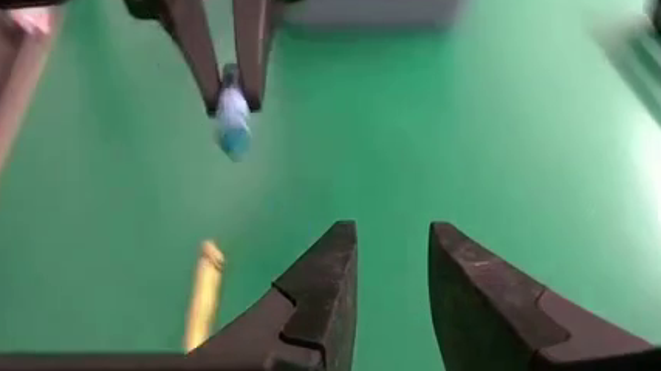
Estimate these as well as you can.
**Point [239, 176] — depth? Tell me briefly.**
The distance between the lens and point [239, 176] is 334 mm.

**Quick one: depth of point [494, 288]? Tell me briefly.**
Along the camera's viewing axis, point [494, 288] is 75 mm out.

**What is the distance between the camera and point [356, 48]? Tell me briefly.**
From the lens, point [356, 48] is about 445 mm away.

**Which one is less deep in the scene, point [322, 6] or point [166, 129]? Tell me briefly.**
Comparing point [322, 6] and point [166, 129], the smaller distance from the camera belongs to point [166, 129].

**Give the depth of point [397, 88] relative to the camera. Tell me briefly.**
The camera sees point [397, 88] at a depth of 407 mm.

**Estimate how far from the lens point [98, 112] is. Tell me briefly.**
Relative to the camera, point [98, 112] sits at a depth of 373 mm.

